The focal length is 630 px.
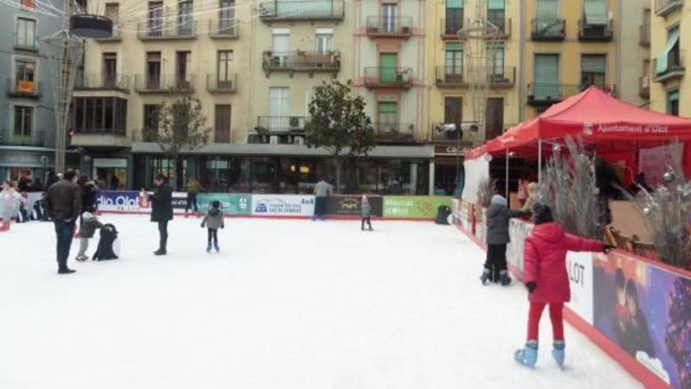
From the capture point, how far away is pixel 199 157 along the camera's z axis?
34.8 metres

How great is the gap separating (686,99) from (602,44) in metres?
12.1

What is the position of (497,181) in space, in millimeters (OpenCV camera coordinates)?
(4238, -350, 17453)

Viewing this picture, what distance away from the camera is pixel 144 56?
3641 centimetres

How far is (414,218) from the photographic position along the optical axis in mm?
23891

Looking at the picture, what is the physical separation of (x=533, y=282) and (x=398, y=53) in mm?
30501

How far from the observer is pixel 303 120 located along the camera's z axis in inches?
1347

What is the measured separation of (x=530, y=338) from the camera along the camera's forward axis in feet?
16.9

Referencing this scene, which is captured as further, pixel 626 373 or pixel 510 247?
pixel 510 247

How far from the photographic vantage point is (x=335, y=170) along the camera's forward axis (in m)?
33.8

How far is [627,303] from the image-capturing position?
5.10m

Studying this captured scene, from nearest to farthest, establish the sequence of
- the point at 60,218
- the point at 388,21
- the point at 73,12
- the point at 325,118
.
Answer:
the point at 60,218, the point at 73,12, the point at 325,118, the point at 388,21

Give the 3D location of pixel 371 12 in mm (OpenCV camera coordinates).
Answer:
(1407, -10045, 34500)

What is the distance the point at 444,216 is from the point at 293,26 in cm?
1733

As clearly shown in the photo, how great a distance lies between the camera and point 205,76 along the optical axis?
35719 millimetres

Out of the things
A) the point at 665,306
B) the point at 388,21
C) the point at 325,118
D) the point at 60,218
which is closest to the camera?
the point at 665,306

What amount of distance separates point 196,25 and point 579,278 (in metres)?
33.2

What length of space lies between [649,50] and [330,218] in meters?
19.8

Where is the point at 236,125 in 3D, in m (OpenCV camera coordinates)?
(-6.13, -3.90, 35.28)

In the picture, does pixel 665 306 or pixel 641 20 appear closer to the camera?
pixel 665 306

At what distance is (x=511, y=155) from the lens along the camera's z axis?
1708 centimetres

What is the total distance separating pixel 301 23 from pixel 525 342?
31.3 meters

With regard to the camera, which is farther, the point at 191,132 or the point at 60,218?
the point at 191,132
